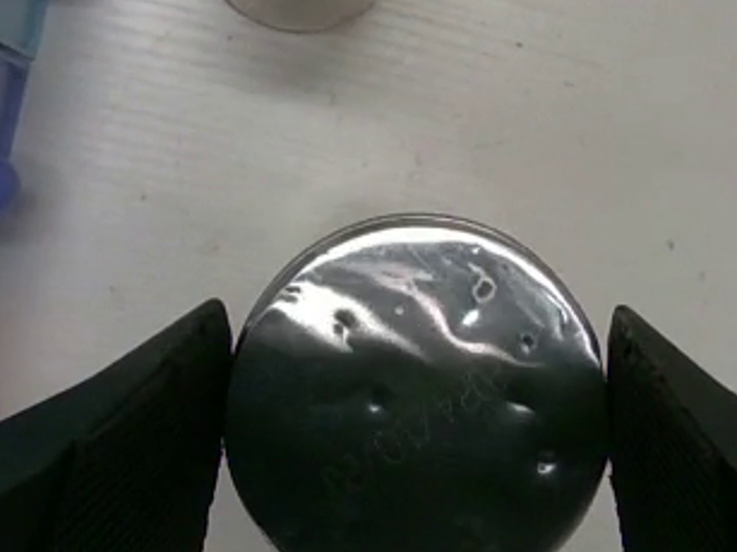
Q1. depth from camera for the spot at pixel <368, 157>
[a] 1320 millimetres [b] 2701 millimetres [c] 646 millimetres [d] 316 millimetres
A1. [d]

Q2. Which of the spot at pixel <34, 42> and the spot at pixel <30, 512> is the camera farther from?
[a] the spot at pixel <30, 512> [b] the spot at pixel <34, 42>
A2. [b]

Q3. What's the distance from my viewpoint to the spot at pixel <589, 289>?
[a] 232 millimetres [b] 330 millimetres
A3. [b]

